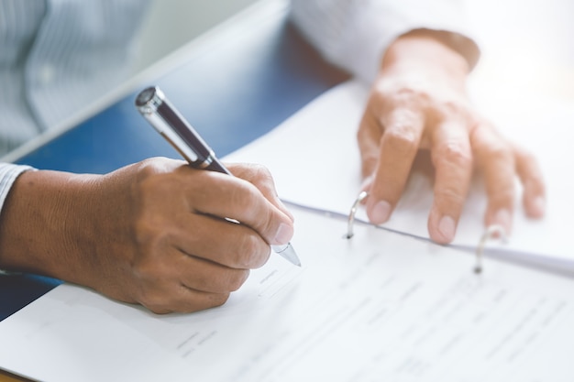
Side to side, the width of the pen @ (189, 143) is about 0.6 inches.
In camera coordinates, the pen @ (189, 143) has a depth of 25.0 inches.
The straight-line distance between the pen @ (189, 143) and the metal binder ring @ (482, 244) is 7.6 inches.
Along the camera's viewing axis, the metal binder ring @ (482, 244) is 27.4 inches out.
